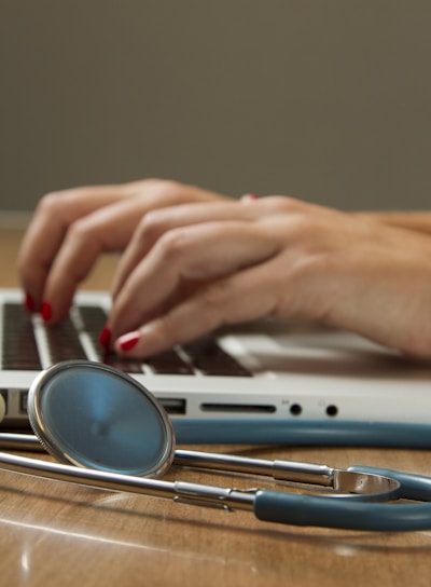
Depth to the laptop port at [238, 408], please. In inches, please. About 19.3 inches
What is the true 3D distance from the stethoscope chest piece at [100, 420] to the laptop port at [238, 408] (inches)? About 3.0 inches
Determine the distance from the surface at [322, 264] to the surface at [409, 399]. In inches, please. About 4.0 inches
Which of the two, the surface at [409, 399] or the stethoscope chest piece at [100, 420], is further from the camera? The surface at [409, 399]
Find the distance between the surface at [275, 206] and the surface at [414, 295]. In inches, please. About 3.1 inches
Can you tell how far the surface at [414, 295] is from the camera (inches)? About 23.1 inches
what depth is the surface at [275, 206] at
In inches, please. About 24.8 inches
